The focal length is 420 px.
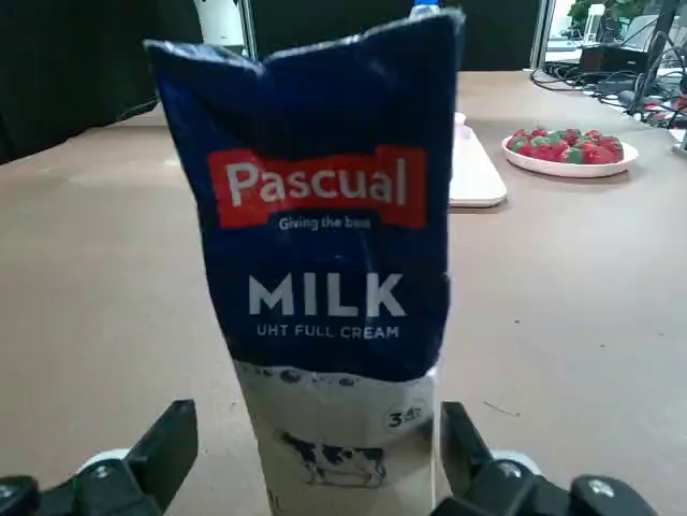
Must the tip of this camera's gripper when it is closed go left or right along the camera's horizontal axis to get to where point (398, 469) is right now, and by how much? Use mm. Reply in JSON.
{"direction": "right", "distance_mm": 25}

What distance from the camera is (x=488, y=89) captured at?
48.09 inches

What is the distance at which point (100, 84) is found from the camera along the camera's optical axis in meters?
0.968

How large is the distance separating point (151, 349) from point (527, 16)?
68.71 inches

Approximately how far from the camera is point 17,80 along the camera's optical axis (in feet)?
2.574

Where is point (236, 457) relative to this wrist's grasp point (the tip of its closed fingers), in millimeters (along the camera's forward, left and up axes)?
(64, 49, -50)

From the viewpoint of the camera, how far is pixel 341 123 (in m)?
0.086

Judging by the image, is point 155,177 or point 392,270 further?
point 155,177

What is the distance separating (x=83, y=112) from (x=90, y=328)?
32.20 inches

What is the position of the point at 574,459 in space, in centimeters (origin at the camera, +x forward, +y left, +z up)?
(21.1, -11.8, -10.2)

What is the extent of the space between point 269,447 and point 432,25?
0.404 ft

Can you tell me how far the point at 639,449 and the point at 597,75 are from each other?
129.5cm

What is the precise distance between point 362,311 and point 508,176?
53.6 centimetres

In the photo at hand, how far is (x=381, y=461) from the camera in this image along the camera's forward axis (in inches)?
4.98

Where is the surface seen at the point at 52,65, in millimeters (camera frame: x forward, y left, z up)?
(848, 602, 400)

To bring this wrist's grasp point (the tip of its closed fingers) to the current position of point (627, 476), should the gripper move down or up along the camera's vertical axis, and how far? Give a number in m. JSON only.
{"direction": "down", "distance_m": 0.052}

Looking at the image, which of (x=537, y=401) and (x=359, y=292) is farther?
(x=537, y=401)

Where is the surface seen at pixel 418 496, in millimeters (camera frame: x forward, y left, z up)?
(139, -25, -79)

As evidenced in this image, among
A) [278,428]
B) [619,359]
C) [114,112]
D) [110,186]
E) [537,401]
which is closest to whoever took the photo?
[278,428]

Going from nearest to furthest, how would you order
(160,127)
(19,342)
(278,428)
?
(278,428), (19,342), (160,127)

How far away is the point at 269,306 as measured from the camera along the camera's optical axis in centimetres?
10.9

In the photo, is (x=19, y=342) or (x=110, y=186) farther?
(x=110, y=186)

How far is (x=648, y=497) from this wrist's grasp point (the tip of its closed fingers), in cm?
16.6

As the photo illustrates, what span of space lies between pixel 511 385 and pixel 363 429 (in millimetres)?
169

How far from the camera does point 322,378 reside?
0.377 ft

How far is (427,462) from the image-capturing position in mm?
136

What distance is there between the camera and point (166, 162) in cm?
69.6
